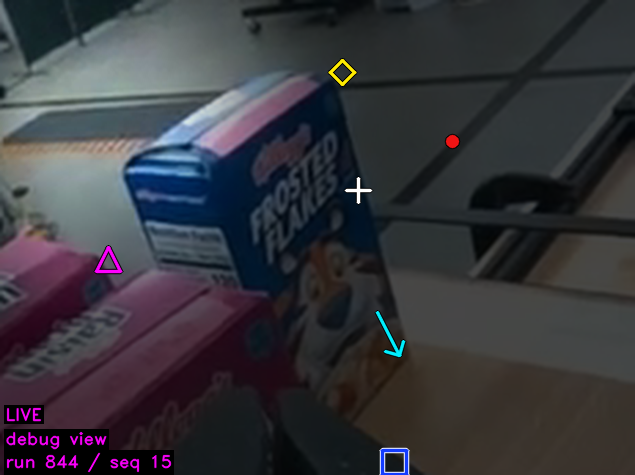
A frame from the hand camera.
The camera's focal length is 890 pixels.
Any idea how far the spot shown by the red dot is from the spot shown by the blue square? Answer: 299.2 cm
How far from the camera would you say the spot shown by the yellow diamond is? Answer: 391.5 cm
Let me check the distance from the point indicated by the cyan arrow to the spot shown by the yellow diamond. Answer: 363.5 cm
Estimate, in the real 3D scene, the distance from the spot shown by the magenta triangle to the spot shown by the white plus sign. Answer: 266.4 cm
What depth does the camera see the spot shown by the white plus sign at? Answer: 33.0 cm
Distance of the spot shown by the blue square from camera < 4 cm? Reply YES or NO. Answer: NO
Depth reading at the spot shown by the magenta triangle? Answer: 289.6 cm
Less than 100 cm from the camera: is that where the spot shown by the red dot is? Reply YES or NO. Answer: NO
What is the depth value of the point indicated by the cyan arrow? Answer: 35.9 cm
